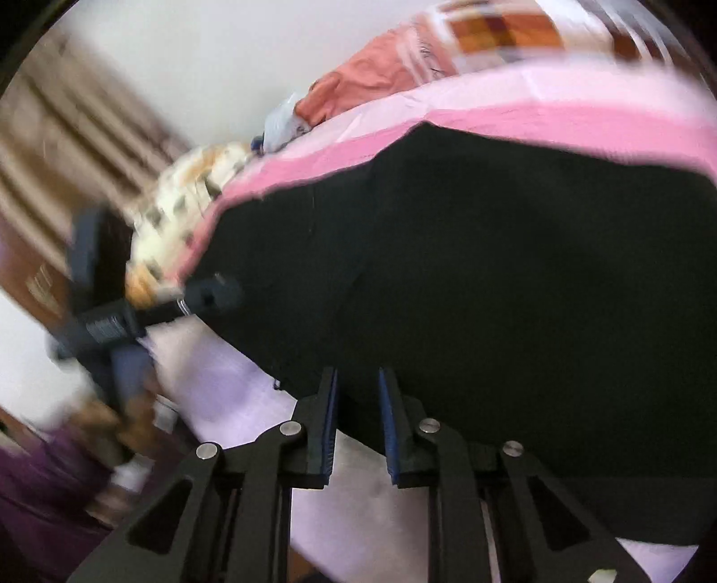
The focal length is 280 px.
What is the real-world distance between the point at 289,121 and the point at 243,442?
23.26 inches

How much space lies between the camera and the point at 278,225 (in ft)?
0.860

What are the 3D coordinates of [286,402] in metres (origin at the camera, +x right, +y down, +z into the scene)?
(-0.044, 0.061, 0.161)

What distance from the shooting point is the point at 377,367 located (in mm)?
137

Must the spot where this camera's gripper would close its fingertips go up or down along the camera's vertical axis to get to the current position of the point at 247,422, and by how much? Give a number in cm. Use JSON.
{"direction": "down", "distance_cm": 4.7}

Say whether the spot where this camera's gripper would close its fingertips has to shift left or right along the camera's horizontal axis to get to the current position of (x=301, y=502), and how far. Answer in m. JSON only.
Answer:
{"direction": "left", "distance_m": 0.032}

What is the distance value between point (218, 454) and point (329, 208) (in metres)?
0.211

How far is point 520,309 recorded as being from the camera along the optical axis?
0.110 meters

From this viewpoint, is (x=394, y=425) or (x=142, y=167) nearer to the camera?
(x=394, y=425)

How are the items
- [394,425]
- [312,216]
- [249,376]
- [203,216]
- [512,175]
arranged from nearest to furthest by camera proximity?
[394,425] < [512,175] < [249,376] < [312,216] < [203,216]

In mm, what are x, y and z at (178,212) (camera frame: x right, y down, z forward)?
(-450, -229, 560)

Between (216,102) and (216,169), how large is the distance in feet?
1.088

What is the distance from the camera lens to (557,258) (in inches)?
4.32

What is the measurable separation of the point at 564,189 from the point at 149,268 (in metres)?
0.751

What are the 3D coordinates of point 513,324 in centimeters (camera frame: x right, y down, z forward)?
(6.9, 0.9, 10.9)

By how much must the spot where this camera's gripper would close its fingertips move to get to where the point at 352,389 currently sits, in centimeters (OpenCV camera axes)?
(-0.4, 0.8, 0.9)

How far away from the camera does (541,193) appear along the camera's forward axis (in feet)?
0.429

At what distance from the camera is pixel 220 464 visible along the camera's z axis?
0.062 m

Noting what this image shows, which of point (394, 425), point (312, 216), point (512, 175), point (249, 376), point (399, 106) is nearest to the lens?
point (394, 425)

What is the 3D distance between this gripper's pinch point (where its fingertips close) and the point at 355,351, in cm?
2.3

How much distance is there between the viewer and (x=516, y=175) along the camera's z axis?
14.8 cm

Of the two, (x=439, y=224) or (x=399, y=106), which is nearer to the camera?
(x=439, y=224)

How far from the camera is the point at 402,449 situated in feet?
0.235

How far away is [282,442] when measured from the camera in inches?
2.80

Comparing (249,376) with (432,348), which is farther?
(249,376)

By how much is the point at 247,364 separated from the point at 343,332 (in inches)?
3.67

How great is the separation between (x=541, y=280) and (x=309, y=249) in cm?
16.9
